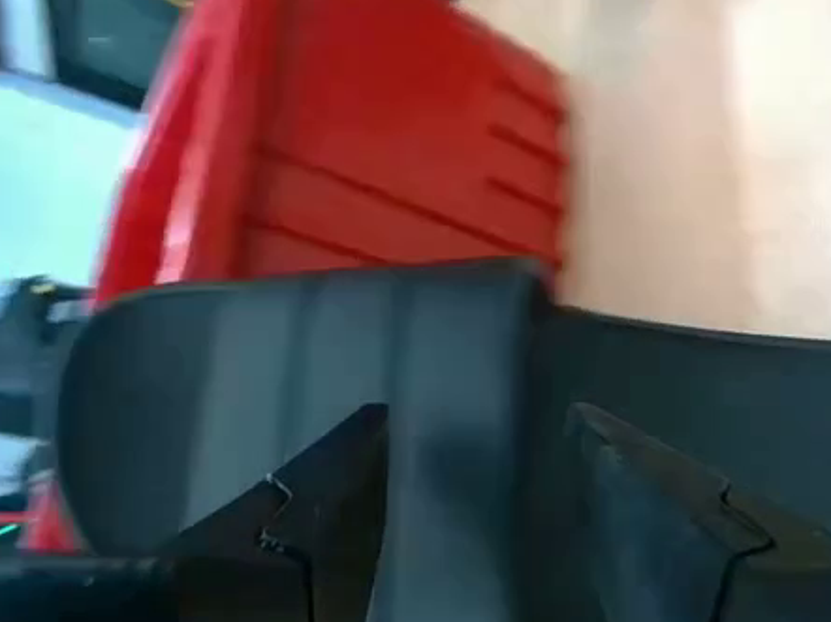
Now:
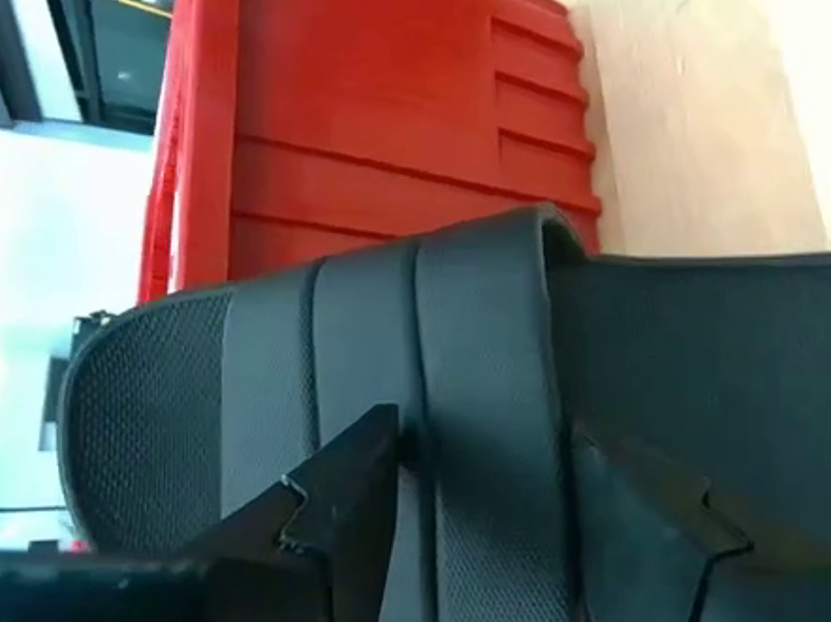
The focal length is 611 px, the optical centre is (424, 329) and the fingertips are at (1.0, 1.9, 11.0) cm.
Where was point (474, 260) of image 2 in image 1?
[460, 296]
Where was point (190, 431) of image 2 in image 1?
[173, 418]
